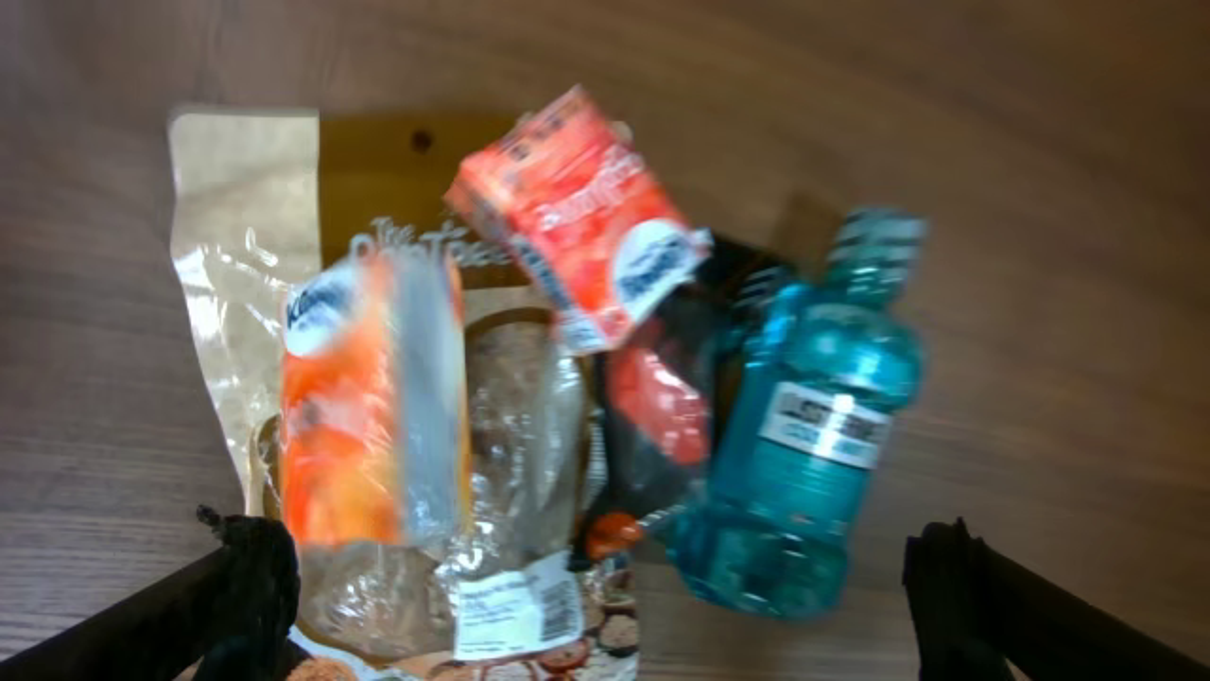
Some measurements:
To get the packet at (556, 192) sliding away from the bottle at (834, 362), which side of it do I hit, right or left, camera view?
right
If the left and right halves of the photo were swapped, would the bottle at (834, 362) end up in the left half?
yes
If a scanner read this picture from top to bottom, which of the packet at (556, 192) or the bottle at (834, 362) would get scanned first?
the packet
